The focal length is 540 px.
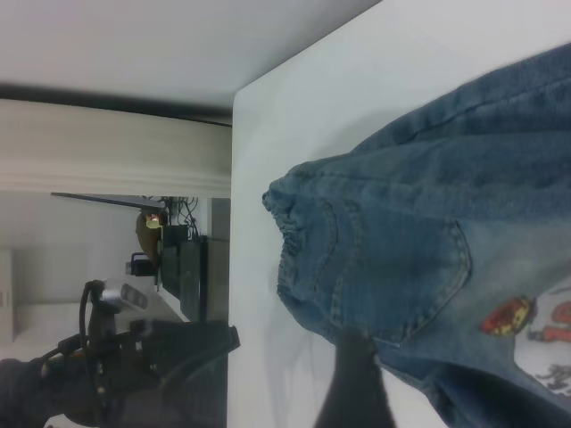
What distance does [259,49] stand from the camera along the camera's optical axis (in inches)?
25.80

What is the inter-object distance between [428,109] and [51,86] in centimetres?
68.4

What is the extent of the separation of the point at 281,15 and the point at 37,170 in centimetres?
49.0

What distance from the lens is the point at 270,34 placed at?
1.971 feet

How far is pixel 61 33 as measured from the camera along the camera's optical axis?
61.4cm

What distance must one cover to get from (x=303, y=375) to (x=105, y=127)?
531 mm

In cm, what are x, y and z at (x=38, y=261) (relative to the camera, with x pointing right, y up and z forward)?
(-130.5, -23.2, 295.8)

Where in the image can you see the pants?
[428,242]

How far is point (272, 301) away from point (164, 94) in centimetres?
39.9

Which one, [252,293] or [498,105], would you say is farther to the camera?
[252,293]

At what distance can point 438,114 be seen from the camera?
14.47 inches

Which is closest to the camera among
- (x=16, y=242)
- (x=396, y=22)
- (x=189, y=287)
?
(x=396, y=22)

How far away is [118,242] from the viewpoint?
3.08 m

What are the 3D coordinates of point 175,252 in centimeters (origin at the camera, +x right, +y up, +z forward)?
(-42.0, -13.6, 217.2)

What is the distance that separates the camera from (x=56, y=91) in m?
0.90

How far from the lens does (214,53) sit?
0.68m

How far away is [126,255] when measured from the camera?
123.02 inches
